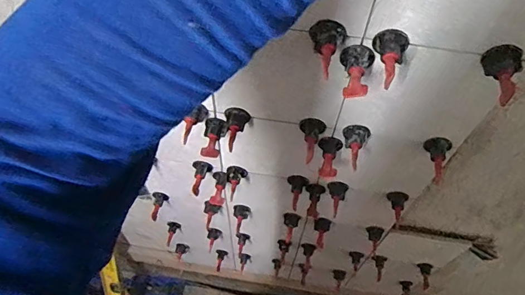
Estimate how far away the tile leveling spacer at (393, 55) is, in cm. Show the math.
Edges: (374, 35), (389, 87)
True size ≈ 4.8 cm
Apparent size = √((389 − 374)² + (87 − 35)²) = 54 px
Focal length ≈ 420 px
Distance from the camera = focal length × true size / apparent size = 420 × 4.8 / 54 = 37.3 cm
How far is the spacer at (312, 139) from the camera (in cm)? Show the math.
Edges: (302, 119), (310, 162)
True size ≈ 5.2 cm
Apparent size = √((310 − 302)² + (162 − 119)²) = 44 px
Distance from the camera = focal length × true size / apparent size = 420 × 5.2 / 44 = 49.6 cm
